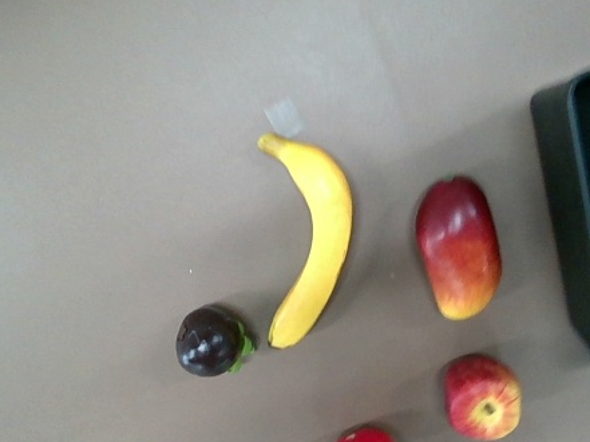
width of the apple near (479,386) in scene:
2.5 inches
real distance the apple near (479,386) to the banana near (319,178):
8.7 inches
